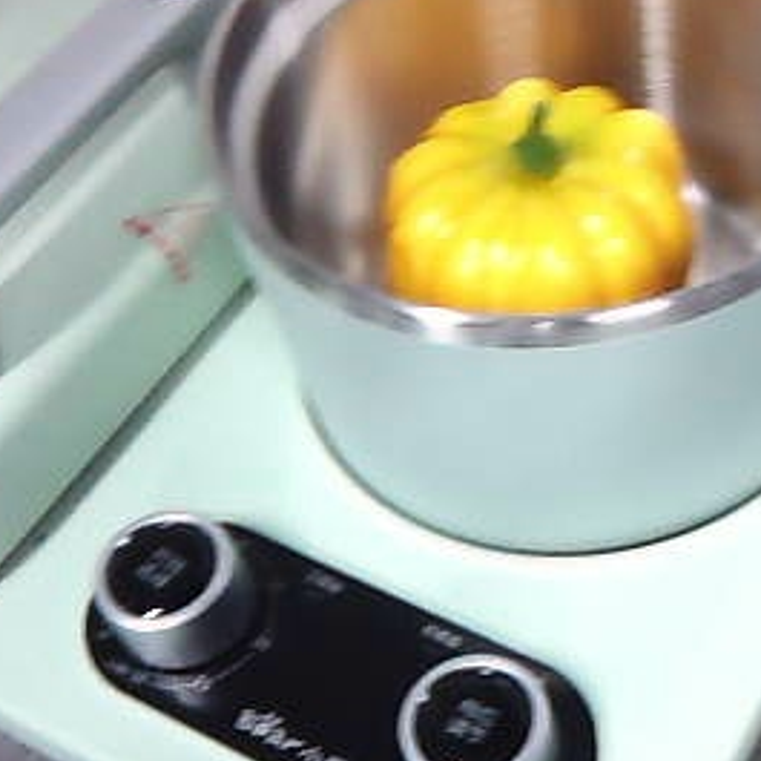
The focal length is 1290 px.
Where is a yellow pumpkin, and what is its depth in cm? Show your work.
Pixel: (538, 199)
Edges: (386, 195), (682, 195)
Apparent span = 682 − 386 = 296 px
Actual span ≈ 7.4 cm
Distance from the camera = focal length × actual span / apparent span = 1290 × 7.4 / 296 = 32.2 cm
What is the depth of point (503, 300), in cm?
31.0
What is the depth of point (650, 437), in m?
0.283
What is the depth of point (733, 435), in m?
0.296
